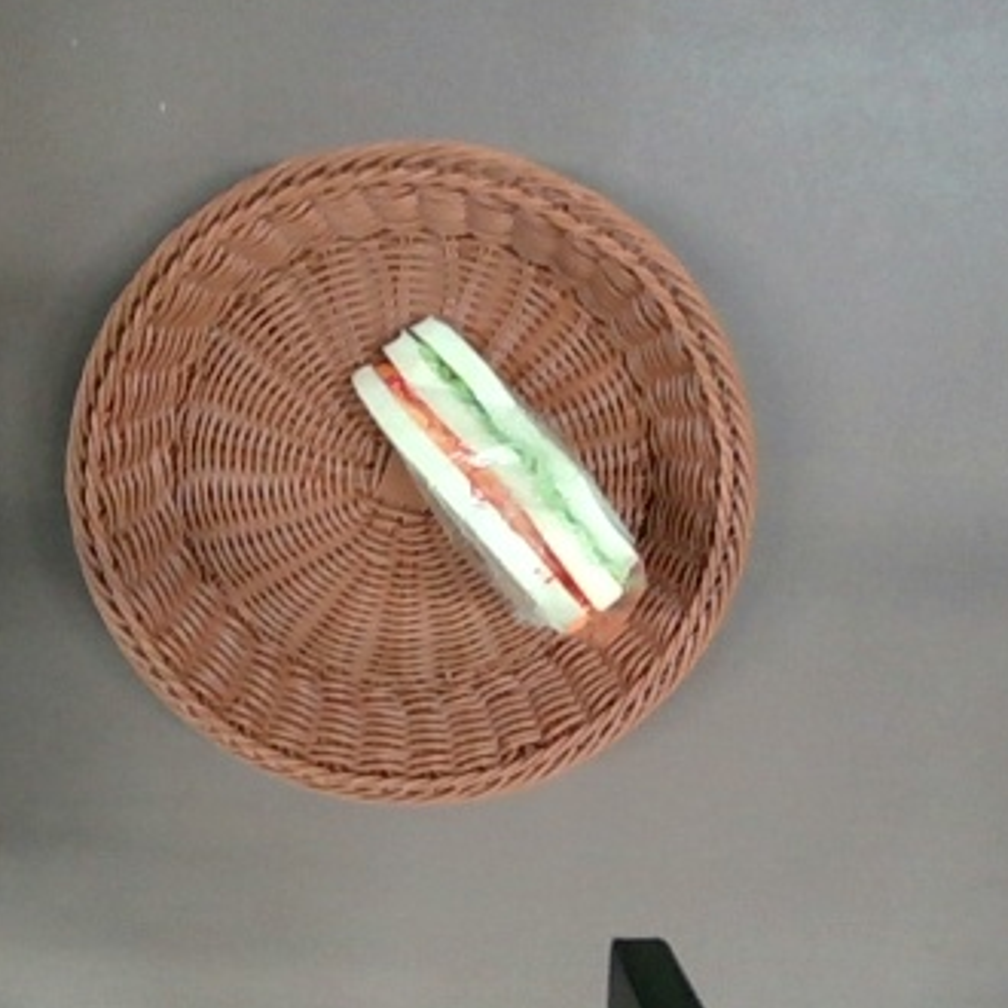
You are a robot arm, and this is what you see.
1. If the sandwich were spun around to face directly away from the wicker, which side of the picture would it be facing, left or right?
right
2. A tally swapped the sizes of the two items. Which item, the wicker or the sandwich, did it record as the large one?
the sandwich
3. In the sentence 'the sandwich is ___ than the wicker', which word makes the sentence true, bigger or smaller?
smaller
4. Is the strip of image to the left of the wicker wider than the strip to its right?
no
